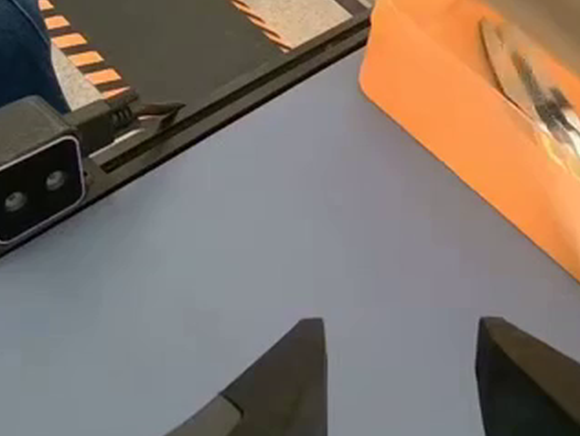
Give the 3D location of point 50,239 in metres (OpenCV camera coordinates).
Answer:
(-0.108, 0.010, 0.275)

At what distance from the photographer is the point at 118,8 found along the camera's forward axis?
58.53 inches

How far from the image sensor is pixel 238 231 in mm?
299

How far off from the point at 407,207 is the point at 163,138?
137 mm

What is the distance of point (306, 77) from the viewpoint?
375 millimetres

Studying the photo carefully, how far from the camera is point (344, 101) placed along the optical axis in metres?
0.37

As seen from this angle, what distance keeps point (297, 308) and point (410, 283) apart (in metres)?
0.07

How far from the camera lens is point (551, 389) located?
0.07 m

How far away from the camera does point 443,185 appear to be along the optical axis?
34.8 cm

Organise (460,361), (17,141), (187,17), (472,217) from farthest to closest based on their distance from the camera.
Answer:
1. (187,17)
2. (472,217)
3. (460,361)
4. (17,141)

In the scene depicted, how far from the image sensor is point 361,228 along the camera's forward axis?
31.8cm

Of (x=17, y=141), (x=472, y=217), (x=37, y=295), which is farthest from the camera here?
(x=472, y=217)

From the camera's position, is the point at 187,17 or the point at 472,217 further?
the point at 187,17

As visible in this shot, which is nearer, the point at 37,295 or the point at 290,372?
the point at 290,372

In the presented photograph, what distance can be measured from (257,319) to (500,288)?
0.453 ft

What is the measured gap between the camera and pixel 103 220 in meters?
0.29

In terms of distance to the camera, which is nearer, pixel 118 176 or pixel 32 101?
pixel 32 101

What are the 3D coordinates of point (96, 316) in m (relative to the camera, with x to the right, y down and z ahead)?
(-0.083, 0.043, 0.260)

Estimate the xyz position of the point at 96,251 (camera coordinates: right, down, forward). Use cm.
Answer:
(-8.8, 1.6, 27.6)

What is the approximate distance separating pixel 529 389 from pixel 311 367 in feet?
0.10

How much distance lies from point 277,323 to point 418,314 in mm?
74

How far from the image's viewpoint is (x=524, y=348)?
0.09 meters

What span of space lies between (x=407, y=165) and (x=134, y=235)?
0.16 meters
